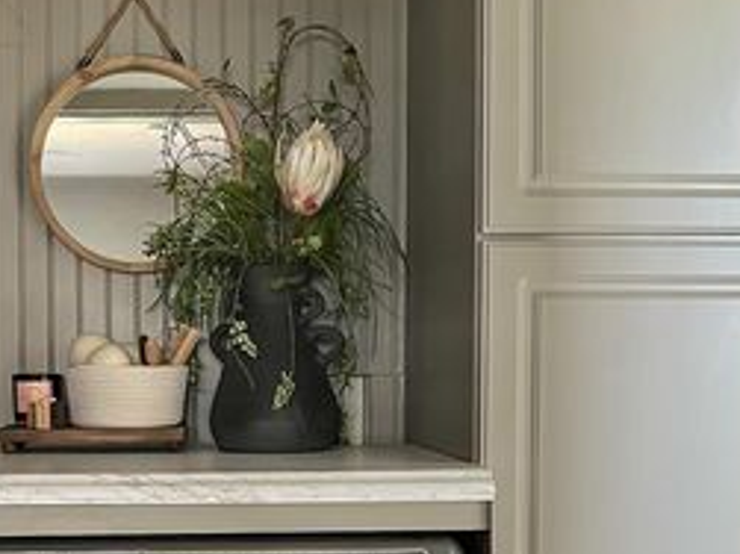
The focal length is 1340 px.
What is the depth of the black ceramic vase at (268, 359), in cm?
205.7
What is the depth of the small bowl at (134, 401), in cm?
211.9
